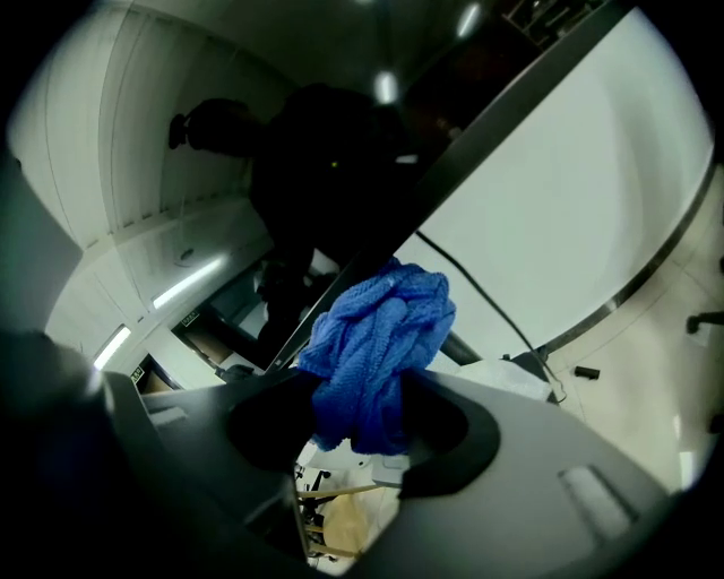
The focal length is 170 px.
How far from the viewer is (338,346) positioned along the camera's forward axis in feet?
0.297

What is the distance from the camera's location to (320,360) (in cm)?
8.9

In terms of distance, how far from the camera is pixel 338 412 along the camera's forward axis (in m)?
0.076

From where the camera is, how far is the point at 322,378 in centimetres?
8.5
